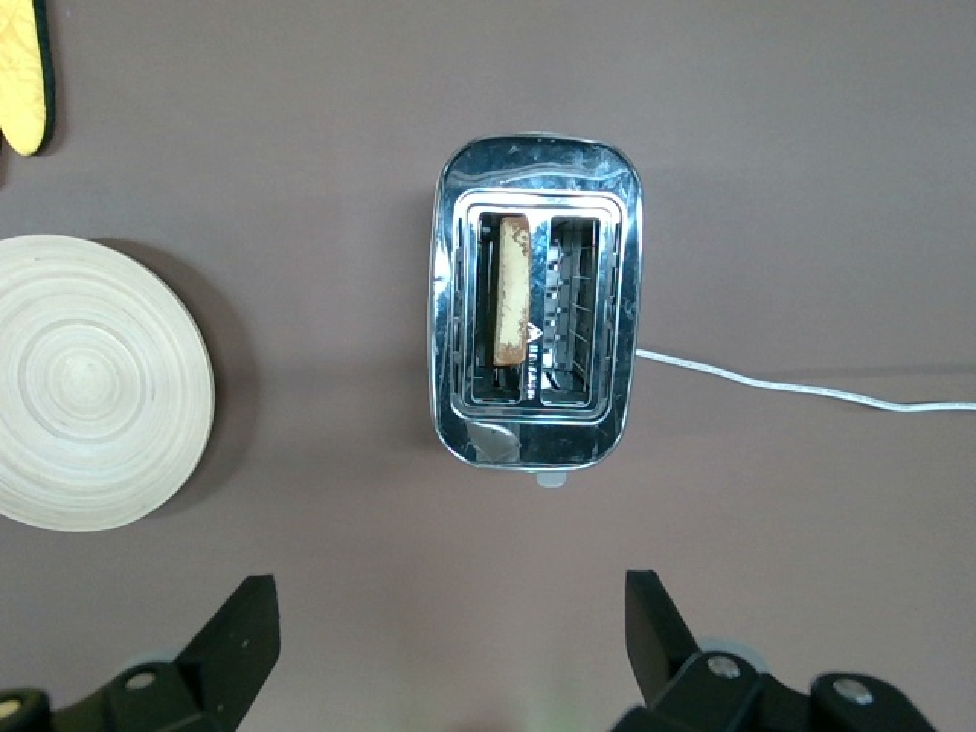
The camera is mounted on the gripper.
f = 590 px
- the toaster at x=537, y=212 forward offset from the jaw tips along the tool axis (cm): 28
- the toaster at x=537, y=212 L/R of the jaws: right
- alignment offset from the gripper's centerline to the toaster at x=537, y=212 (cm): right by 5, then up by 14
